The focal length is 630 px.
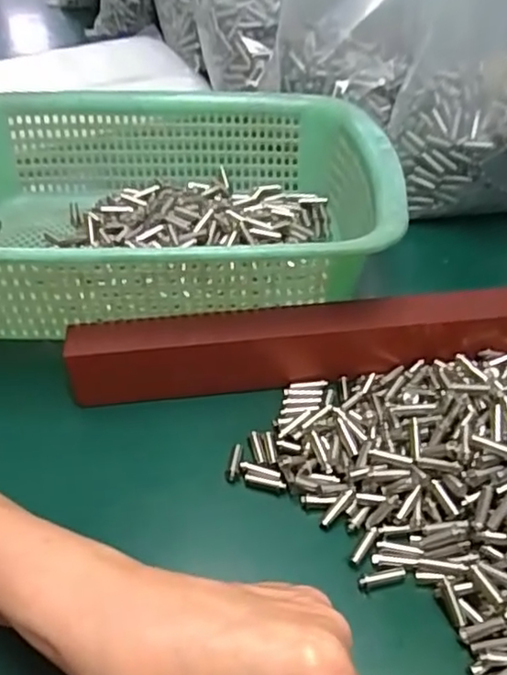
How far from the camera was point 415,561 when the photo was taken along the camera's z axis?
267 mm

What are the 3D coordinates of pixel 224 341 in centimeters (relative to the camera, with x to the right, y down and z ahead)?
(-1.4, 0.5, 33.8)

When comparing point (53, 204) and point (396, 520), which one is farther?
point (53, 204)

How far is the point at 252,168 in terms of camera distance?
51.7cm

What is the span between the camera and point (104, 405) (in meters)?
0.355

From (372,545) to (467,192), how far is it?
29.8 centimetres

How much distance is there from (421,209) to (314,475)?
0.266 m

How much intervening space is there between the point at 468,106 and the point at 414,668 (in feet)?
1.202

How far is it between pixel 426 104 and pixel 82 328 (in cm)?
29.0

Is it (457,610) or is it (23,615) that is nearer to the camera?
(23,615)

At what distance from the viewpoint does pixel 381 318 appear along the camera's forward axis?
349 mm

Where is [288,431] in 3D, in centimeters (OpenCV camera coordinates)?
(1.9, 5.2, 33.0)

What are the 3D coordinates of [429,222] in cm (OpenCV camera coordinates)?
(13.7, -8.3, 50.1)

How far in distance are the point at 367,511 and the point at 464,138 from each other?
0.935 feet

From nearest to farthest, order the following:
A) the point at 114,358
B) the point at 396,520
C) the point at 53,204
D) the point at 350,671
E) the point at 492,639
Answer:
the point at 350,671
the point at 492,639
the point at 396,520
the point at 114,358
the point at 53,204

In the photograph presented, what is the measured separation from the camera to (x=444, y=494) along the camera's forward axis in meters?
0.275

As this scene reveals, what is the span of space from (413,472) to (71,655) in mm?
171

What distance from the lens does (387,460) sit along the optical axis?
0.293 metres

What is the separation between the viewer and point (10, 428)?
0.352 meters

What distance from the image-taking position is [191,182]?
51.8 cm

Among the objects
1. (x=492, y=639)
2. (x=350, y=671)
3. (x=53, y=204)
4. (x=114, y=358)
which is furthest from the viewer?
(x=53, y=204)

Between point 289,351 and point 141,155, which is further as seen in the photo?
point 141,155

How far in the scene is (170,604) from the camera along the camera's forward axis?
186mm
